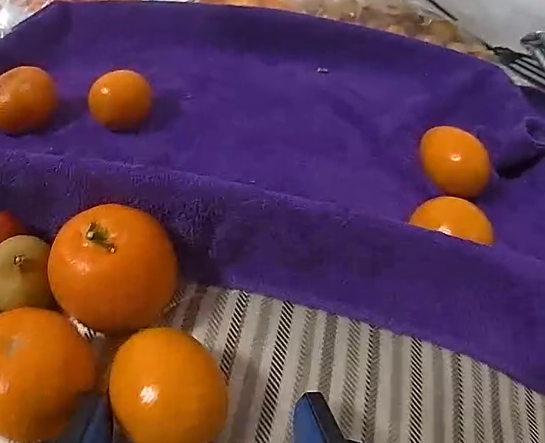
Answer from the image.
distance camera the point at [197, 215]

145 millimetres

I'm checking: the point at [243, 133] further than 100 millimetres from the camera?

yes

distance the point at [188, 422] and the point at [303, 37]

264 millimetres

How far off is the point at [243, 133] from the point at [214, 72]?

75 millimetres

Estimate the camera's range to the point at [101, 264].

122 millimetres

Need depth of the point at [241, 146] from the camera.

218 millimetres

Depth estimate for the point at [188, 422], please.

100 millimetres

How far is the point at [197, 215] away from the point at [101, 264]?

36 millimetres

